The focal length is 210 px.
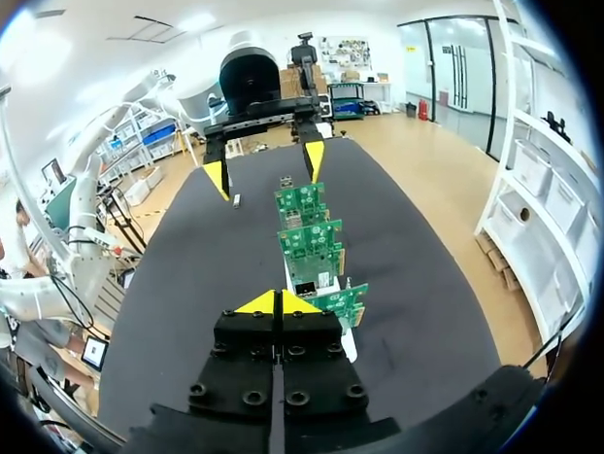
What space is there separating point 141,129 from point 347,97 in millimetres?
4594

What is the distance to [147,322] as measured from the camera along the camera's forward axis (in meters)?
0.28

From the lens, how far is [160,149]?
367.1 centimetres

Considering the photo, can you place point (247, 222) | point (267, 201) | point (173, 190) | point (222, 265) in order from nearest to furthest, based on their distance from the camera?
point (222, 265), point (247, 222), point (267, 201), point (173, 190)

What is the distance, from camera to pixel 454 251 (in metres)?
1.10

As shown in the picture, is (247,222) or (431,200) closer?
(247,222)

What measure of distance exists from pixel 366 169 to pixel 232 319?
0.56 m

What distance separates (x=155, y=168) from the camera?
111.38 inches

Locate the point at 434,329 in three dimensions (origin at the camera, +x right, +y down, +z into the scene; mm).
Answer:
(188, 144, 218)

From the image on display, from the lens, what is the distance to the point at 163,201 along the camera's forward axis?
89.07 inches

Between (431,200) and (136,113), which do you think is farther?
(136,113)

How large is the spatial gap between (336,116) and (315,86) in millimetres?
1397

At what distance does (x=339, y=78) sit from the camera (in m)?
3.34

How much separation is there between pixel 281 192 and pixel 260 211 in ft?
0.78

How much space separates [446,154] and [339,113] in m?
2.07

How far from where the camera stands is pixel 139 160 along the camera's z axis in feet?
11.82

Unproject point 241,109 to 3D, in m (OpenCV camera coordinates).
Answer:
(-0.072, -0.143, 0.213)

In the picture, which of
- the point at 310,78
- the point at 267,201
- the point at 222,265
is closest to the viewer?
the point at 222,265

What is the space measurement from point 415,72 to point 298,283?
5.00m

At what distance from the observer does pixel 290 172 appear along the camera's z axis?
23.66 inches

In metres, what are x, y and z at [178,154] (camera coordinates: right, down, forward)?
(-2.767, -1.633, 3.808)

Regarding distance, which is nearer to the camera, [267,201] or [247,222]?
[247,222]

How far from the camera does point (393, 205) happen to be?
1.388ft
